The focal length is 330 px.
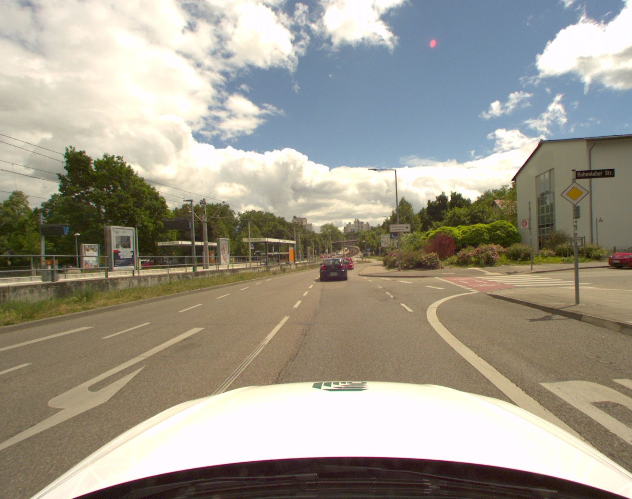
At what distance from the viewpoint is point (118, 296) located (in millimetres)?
12499

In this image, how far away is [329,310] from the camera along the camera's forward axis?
9525 millimetres

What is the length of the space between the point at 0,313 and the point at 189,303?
462 cm

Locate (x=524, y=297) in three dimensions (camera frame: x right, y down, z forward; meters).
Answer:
(6.13, 1.40, 9.38)

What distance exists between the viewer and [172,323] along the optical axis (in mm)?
8179

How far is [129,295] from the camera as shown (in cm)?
1225

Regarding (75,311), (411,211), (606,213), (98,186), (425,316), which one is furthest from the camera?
(411,211)

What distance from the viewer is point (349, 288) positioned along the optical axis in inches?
609

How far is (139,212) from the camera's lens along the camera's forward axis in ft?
129

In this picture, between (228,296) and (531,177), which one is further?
(531,177)

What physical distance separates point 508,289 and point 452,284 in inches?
141

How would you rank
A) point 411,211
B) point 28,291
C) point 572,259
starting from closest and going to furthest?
point 28,291 < point 572,259 < point 411,211

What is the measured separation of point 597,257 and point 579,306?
22303mm

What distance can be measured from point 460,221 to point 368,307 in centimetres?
3939

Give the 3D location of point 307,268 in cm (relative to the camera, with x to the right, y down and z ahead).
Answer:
(-92, 223, 3956)

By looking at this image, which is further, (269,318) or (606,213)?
(606,213)

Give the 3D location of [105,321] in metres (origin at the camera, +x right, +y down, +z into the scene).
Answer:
(-5.20, 1.78, 8.59)

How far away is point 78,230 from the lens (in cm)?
3707

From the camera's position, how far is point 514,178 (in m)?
45.9

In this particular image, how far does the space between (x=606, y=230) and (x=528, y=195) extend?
13.9 metres

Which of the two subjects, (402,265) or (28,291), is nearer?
(28,291)

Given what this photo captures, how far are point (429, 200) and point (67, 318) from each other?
196ft

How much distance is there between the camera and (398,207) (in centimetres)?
5323
